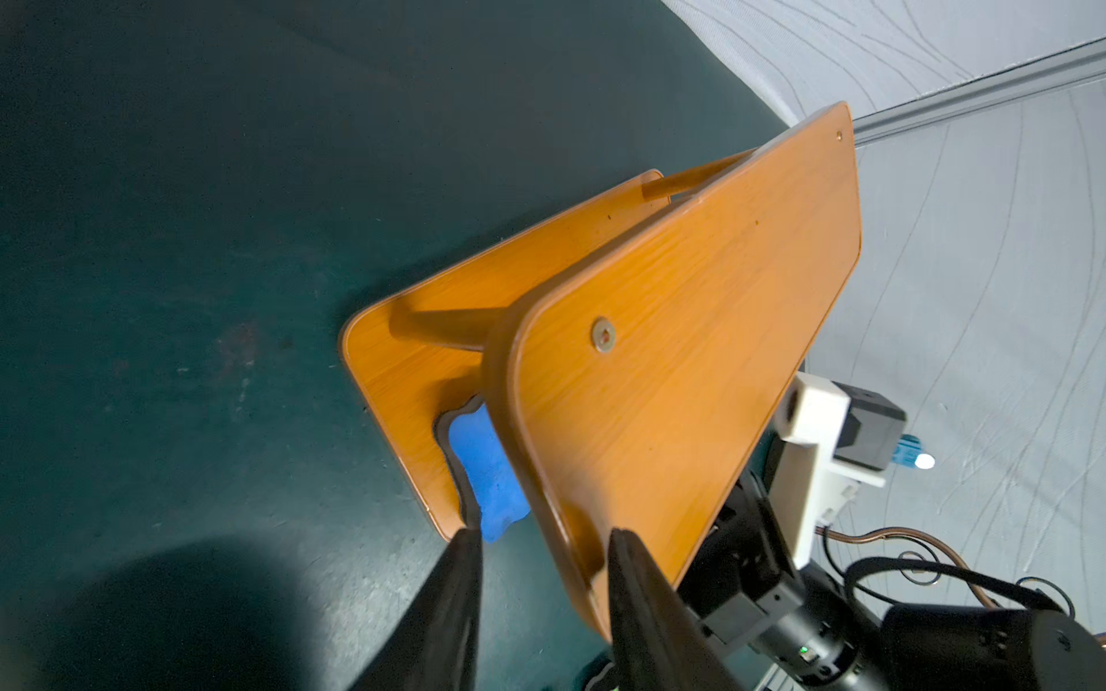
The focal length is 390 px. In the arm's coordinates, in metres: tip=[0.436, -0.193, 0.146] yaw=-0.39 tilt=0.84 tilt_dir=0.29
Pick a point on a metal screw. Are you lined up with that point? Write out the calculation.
Metal screw: at (601, 329)
Going straight down, the gripper lands at: (547, 554)
Offset right in the picture ≈ 0.007 m
Offset up in the picture ≈ 0.051 m
Picture right, in the arm's axes = (cos(yaw), sin(yaw)) = (cos(-0.39), sin(-0.39)) = (0.925, -0.380)
Picture up, in the arm's axes = (-sin(yaw), cos(yaw)) = (0.380, 0.925)
Move = offset right · picture right + offset up · picture up = 0.007 · (0.925, -0.380) + 0.051 · (0.380, 0.925) = (0.026, 0.045) m
New position = tip + move = (0.436, -0.193) + (0.026, 0.045) = (0.462, -0.148) m
Distance to move = √(0.026² + 0.045²) = 0.052 m
Lined up (within 0.02 m)? 0.052 ≥ 0.02, so no
